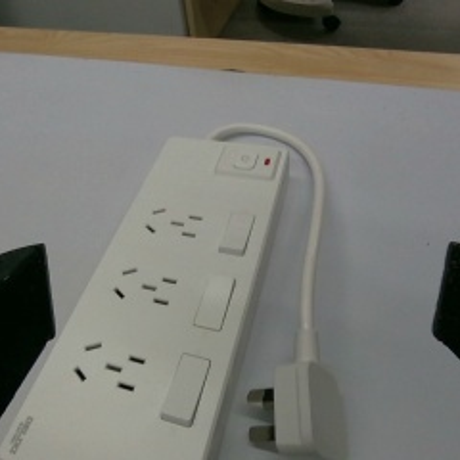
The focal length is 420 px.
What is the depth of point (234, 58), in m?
0.43
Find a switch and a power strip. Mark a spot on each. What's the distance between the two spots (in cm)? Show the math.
Switch: pixel (181, 405), depth ≈ 17.4 cm
Power strip: pixel (127, 401), depth ≈ 17.9 cm
Difference in the image plane ≈ 2.3 cm
Depth difference = 17.9 - 17.4 = 0.5 cm
Straight-line distance = sqrt(difference in the image plane^2 + depth difference^2) = sqrt(2.3^2 + 0.5^2) = 2.4 cm
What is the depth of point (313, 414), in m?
0.16
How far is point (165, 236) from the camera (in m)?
0.24
